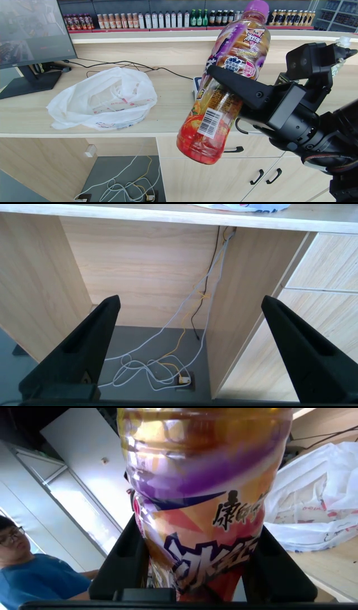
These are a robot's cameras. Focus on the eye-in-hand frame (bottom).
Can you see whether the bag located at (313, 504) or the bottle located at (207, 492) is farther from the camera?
bag

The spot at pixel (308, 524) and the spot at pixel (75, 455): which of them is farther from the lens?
spot at pixel (75, 455)

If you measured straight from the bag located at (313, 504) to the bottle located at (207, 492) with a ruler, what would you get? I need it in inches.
20.2

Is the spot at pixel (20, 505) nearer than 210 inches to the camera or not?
Yes

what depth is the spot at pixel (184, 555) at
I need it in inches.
3.0

